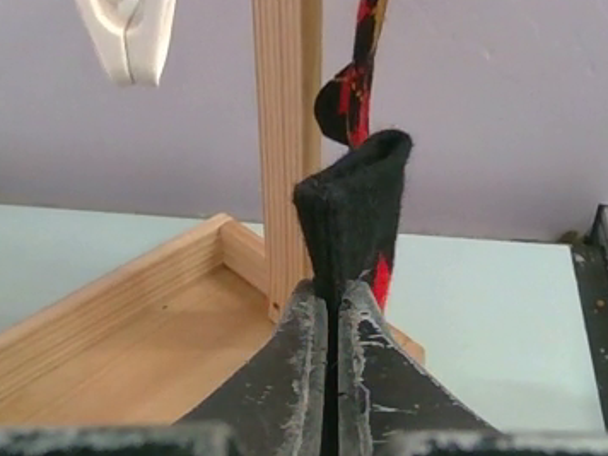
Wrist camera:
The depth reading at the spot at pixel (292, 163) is 49.0 cm.
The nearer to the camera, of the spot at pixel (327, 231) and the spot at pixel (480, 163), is the spot at pixel (327, 231).
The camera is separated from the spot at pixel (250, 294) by 64.3 cm.
